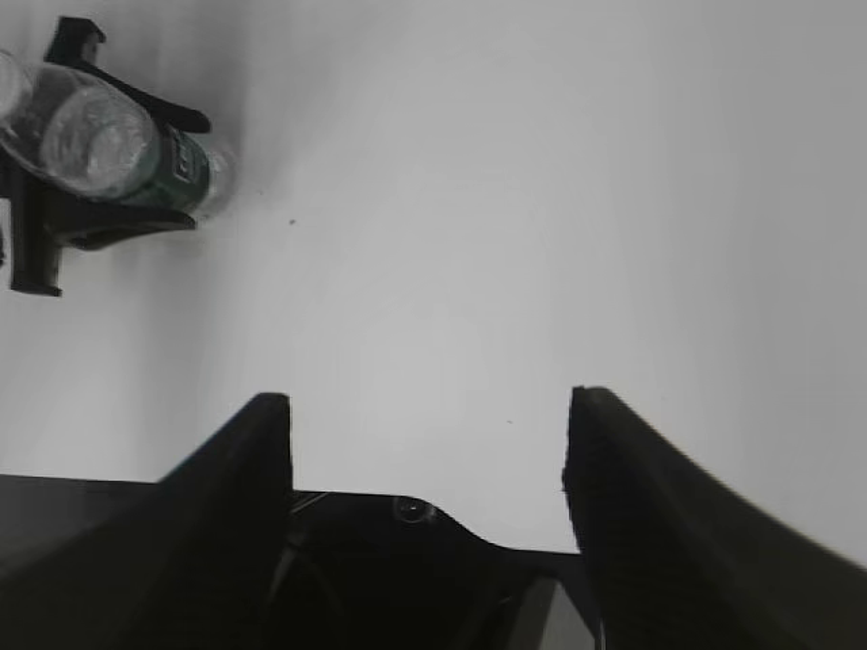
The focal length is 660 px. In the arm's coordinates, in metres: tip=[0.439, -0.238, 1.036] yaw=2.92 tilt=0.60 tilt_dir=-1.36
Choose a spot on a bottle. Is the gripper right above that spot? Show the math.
Bottle: at (71, 127)
Going straight down, the gripper lands at: (549, 393)
Gap right in the image: about -0.210 m
Gap up in the image: about 0.128 m
Image right, in the arm's axes = (cos(yaw), sin(yaw)) = (cos(2.92), sin(2.92)) = (-0.976, 0.220)
Image up, in the arm's axes = (-sin(yaw), cos(yaw)) = (-0.220, -0.976)
Move = gap right * image right + gap up * image up = -0.210 * (-0.976, 0.220) + 0.128 * (-0.220, -0.976) = (0.177, -0.171) m
New position = tip + move = (0.439, -0.238) + (0.177, -0.171) = (0.616, -0.409) m
Length of the move = sqrt(0.177^2 + (-0.171)^2) = 0.246 m
Lined up (within 0.02 m)? 0.246 >= 0.02, so no
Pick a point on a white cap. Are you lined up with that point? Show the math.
White cap: at (14, 77)
Going straight down, the gripper lands at: (549, 393)
Gap right in the image: about -0.205 m
Gap up in the image: about 0.135 m
Image right, in the arm's axes = (cos(yaw), sin(yaw)) = (cos(2.92), sin(2.92)) = (-0.976, 0.220)
Image up, in the arm's axes = (-sin(yaw), cos(yaw)) = (-0.220, -0.976)
Move = gap right * image right + gap up * image up = -0.205 * (-0.976, 0.220) + 0.135 * (-0.220, -0.976) = (0.170, -0.177) m
New position = tip + move = (0.439, -0.238) + (0.170, -0.177) = (0.609, -0.415) m
Length of the move = sqrt(0.170^2 + (-0.177)^2) = 0.245 m
Lined up (within 0.02 m)? 0.245 >= 0.02, so no
